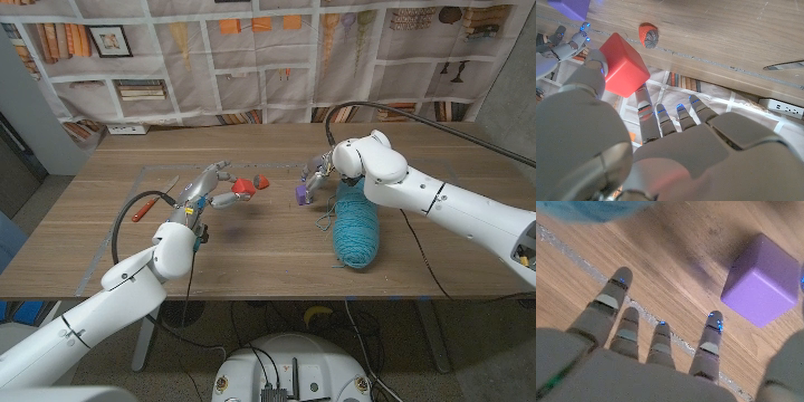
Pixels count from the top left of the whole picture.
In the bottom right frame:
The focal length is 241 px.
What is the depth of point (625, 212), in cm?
12.1
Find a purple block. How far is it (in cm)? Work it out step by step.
Pixel: (763, 293)
Opposite edges: (740, 313), (787, 253)
Span in pixels = √((787 − 740)² + (313 − 253)²) = 76 px
True span ≈ 5.3 cm
Depth = focal length × true span ÷ span in pixels = 241 × 5.3 ÷ 76 = 16.8 cm
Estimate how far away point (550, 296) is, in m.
0.347
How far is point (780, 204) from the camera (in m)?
0.162
